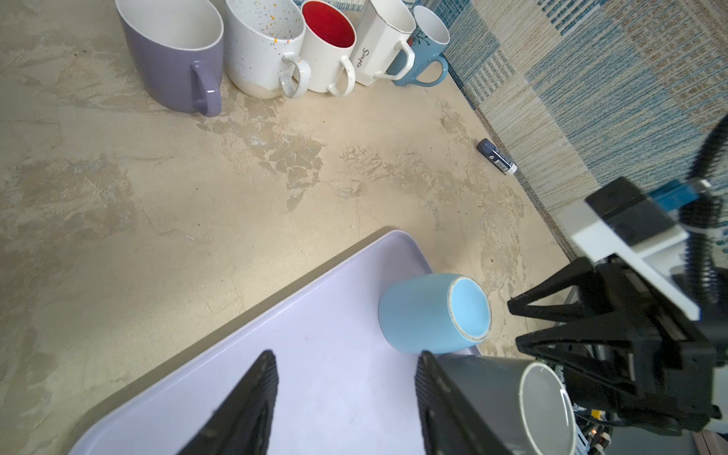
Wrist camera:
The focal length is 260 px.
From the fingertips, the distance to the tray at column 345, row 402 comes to 21 centimetres.
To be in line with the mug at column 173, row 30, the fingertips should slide 20 centimetres to the left.
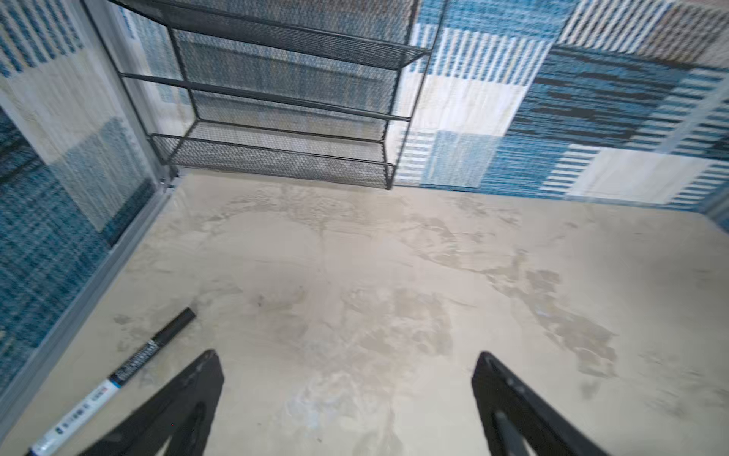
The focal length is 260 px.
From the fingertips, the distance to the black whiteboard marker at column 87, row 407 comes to 28 centimetres.
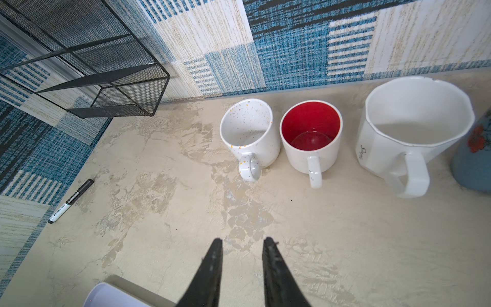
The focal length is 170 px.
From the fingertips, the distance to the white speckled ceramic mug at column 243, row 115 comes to 25 centimetres.
